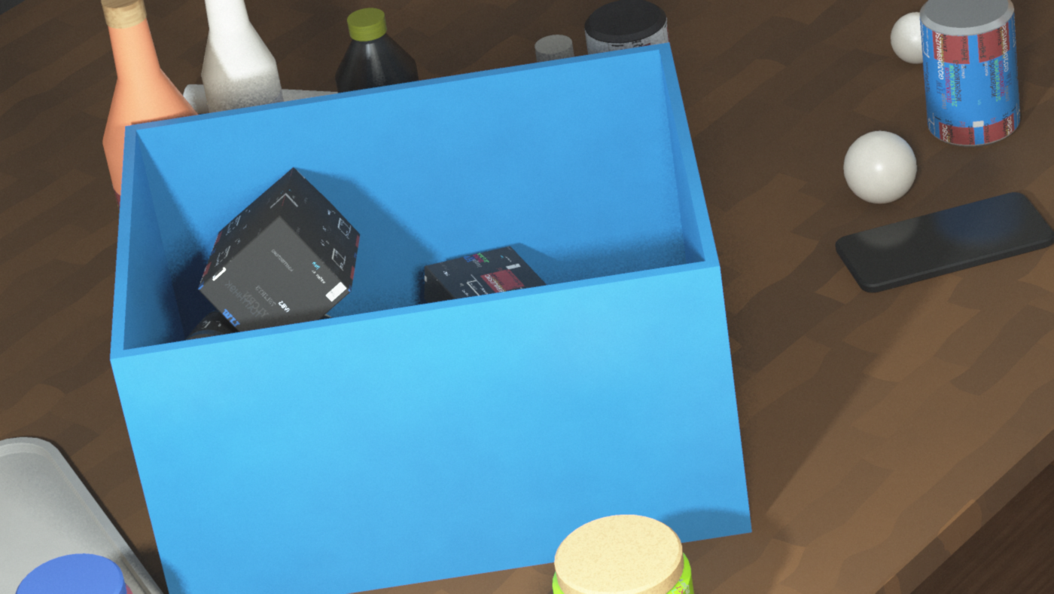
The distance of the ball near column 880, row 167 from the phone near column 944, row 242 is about 8 centimetres.
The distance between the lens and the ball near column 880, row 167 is 248 centimetres.
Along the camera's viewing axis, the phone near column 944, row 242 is 245 centimetres out.
